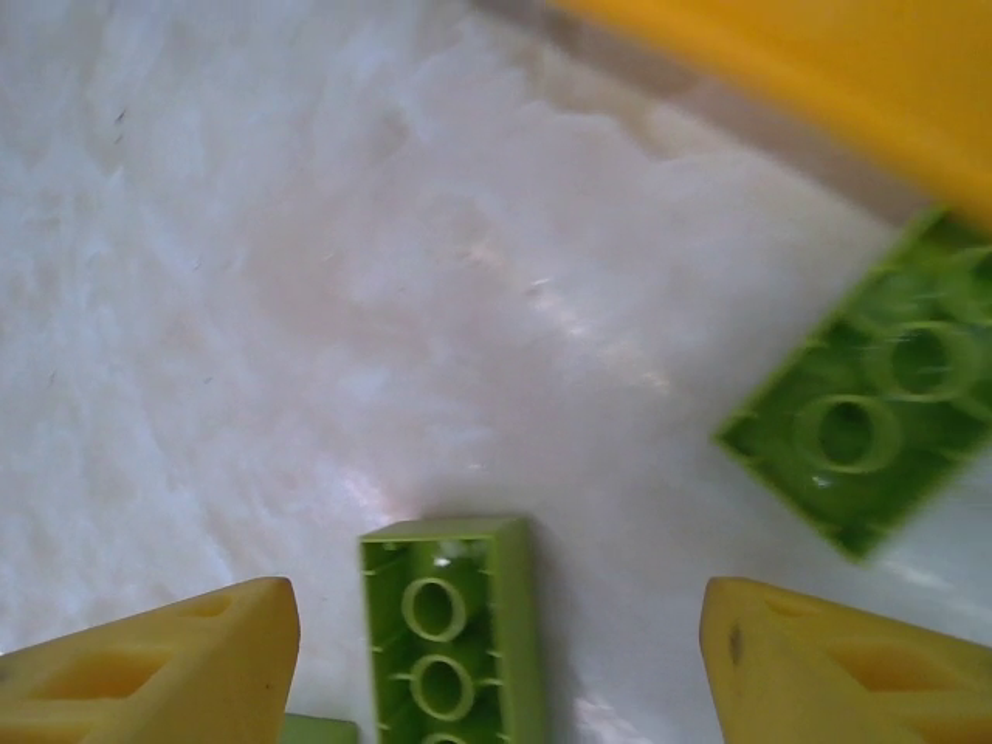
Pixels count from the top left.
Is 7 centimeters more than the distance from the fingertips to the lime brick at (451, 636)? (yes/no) yes
